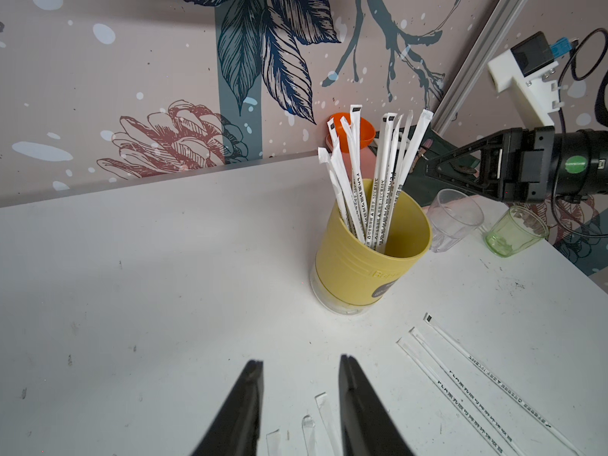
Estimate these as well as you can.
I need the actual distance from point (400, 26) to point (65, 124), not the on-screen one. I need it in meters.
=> 0.658
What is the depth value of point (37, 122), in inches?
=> 14.5
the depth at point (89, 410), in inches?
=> 10.4
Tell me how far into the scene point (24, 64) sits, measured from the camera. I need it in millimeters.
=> 324
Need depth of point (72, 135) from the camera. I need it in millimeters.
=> 399
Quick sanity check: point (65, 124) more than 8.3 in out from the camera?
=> Yes.
